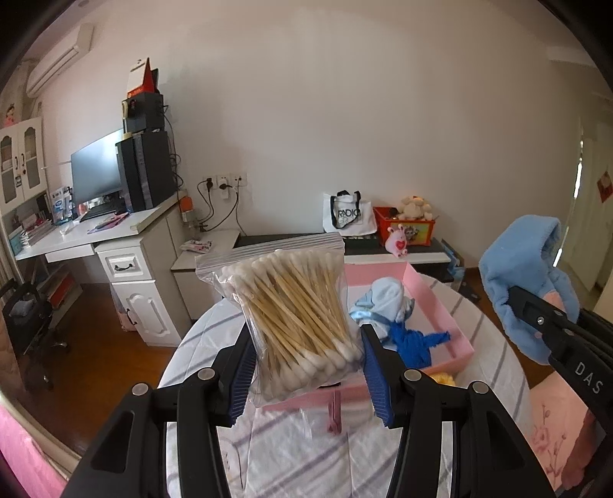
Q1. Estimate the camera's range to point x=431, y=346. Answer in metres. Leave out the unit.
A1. 0.300

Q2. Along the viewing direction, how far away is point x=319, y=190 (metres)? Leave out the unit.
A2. 1.368

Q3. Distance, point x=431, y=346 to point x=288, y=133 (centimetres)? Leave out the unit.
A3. 125.8

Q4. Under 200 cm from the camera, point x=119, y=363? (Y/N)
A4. Y

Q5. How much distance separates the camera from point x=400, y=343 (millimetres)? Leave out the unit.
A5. 307

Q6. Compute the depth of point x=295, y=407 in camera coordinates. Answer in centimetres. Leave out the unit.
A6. 25.9

